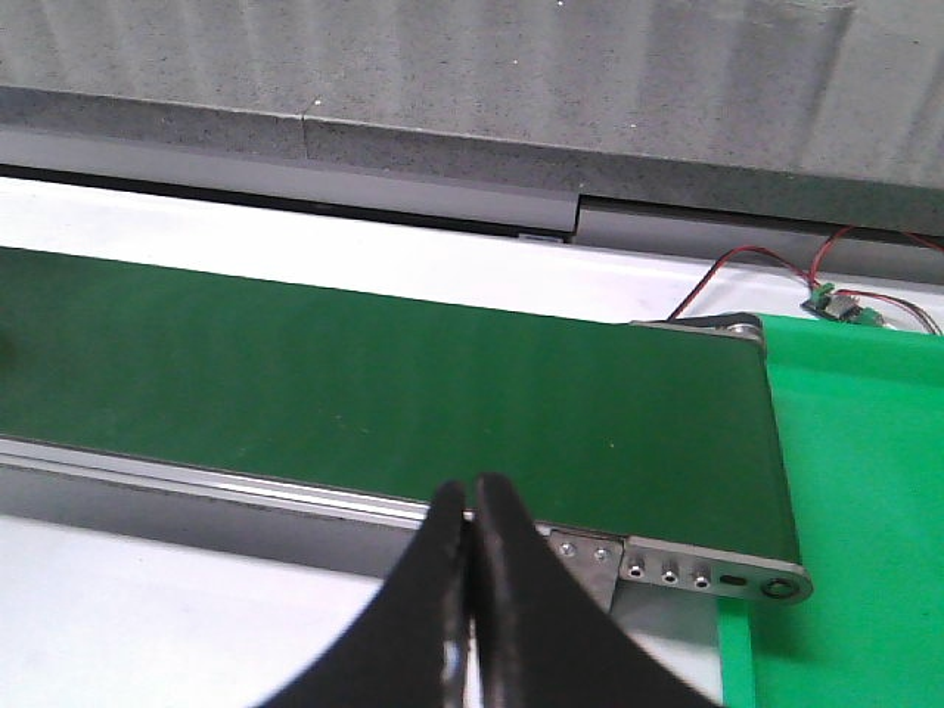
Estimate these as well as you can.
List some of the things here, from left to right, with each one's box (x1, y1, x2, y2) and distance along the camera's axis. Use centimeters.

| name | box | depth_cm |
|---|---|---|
| dark green rectangular board | [0, 249, 799, 562] | 37.2 |
| green mat | [721, 317, 944, 708] | 47.5 |
| small green electronic connector | [801, 283, 885, 327] | 54.4 |

